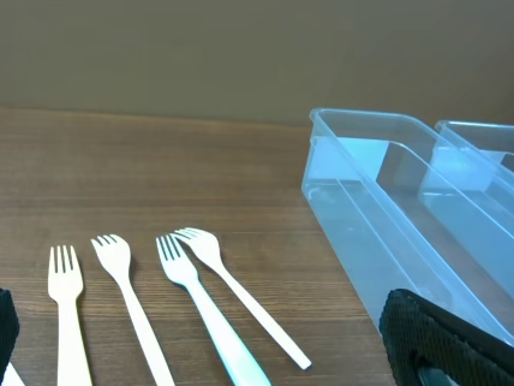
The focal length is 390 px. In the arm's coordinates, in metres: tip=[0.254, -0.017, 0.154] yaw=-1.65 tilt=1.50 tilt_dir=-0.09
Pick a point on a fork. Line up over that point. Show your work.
Fork: pixel (243, 368)
Where the gripper would land: below the picture
Error right in the picture ≈ 0.047 m
Error up in the picture ≈ 0.093 m
Picture right, in the arm's axes = (cos(yaw), sin(yaw)) = (cos(-1.65), sin(-1.65)) = (-0.079, -0.997)
Picture up, in the arm's axes = (-sin(yaw), cos(yaw)) = (0.997, -0.079)
Move = error right × picture right + error up × picture up = 0.047 × (-0.079, -0.997) + 0.093 × (0.997, -0.079) = (0.089, -0.054) m
Target = tip + move = (0.254, -0.017) + (0.089, -0.054) = (0.343, -0.071) m
Distance to move = √(0.089² + (-0.054)²) = 0.104 m
Lined up before moving (within 0.02 m)? 0.104 ≥ 0.02, so no
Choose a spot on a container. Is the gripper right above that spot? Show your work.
Container: pixel (464, 229)
Where the gripper would land: below the picture
Error right in the picture ≈ 0.299 m
Error up in the picture ≈ 0.260 m
Picture right, in the arm's axes = (cos(yaw), sin(yaw)) = (cos(-1.65), sin(-1.65)) = (-0.079, -0.997)
Picture up, in the arm's axes = (-sin(yaw), cos(yaw)) = (0.997, -0.079)
Move = error right × picture right + error up × picture up = 0.299 × (-0.079, -0.997) + 0.260 × (0.997, -0.079) = (0.236, -0.319) m
Target = tip + move = (0.254, -0.017) + (0.236, -0.319) = (0.490, -0.336) m
Distance to move = √(0.236² + (-0.319)²) = 0.397 m
Lined up (within 0.02 m)? 0.397 ≥ 0.02, so no
